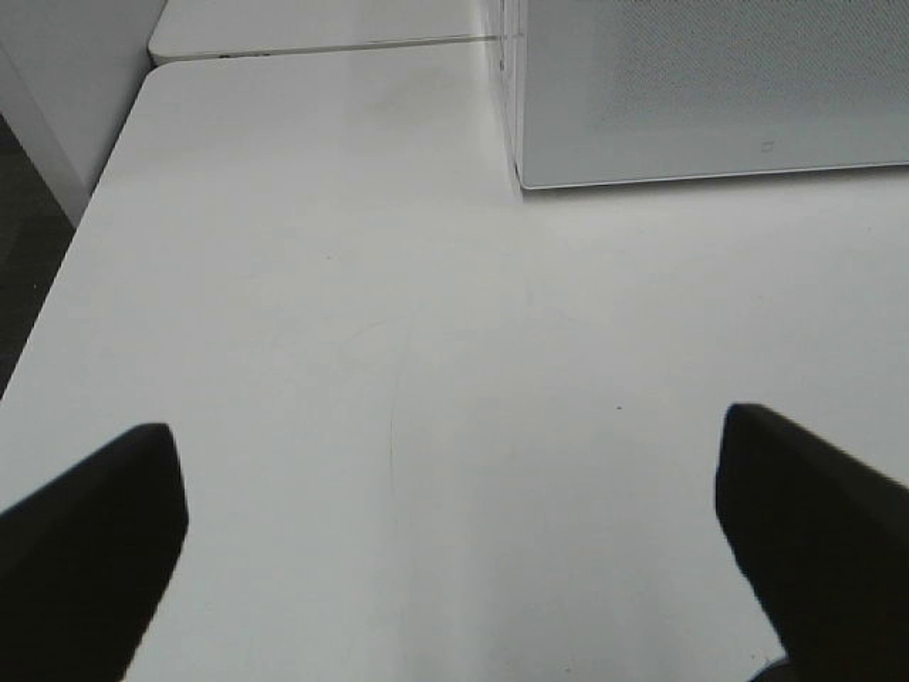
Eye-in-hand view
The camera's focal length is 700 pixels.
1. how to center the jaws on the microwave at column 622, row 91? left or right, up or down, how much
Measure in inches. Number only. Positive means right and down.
4.5, -1.7
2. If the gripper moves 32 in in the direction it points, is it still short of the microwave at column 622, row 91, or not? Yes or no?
no
